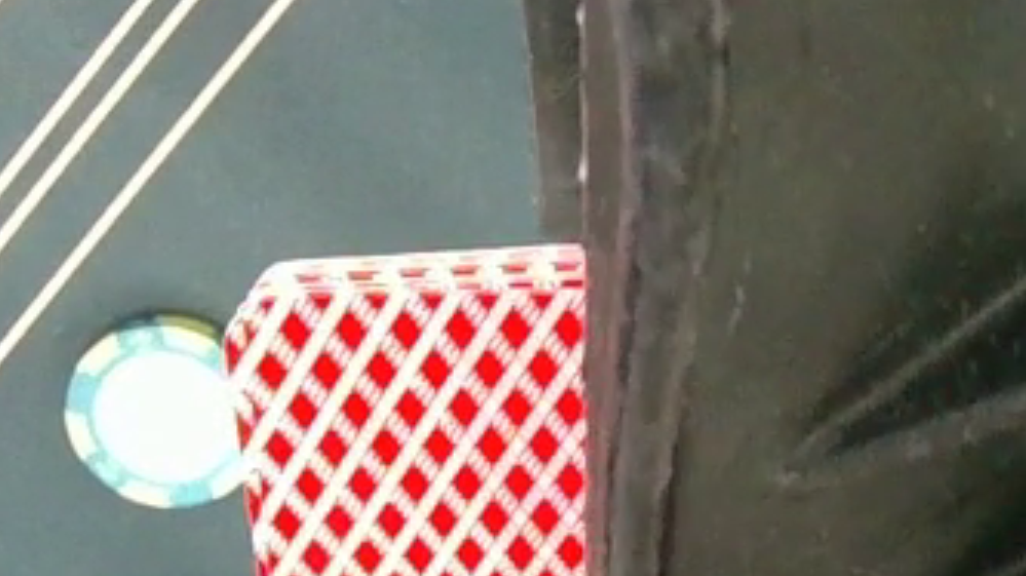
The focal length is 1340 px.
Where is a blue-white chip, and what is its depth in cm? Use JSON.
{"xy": [152, 405], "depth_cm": 27.3}
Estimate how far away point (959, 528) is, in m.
0.087
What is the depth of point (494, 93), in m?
0.263
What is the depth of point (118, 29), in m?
0.252
